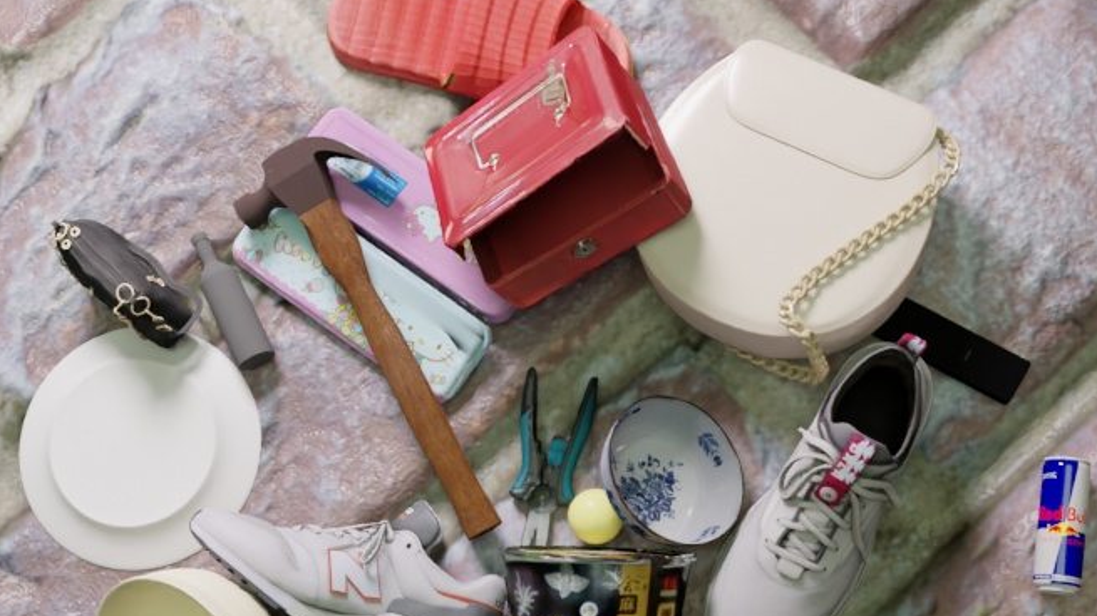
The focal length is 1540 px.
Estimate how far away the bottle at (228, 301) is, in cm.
116.9
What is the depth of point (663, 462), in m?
1.072
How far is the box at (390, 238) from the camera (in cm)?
116.5
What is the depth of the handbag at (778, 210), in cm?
109.7
